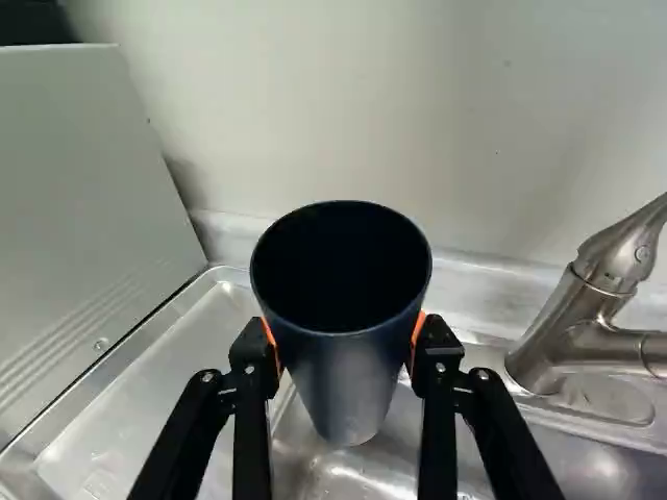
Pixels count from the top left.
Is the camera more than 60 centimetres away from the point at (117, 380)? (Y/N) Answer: N
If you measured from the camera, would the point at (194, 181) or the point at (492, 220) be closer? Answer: point at (492, 220)
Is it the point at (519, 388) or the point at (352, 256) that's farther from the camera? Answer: point at (519, 388)
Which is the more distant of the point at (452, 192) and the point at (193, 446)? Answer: point at (452, 192)
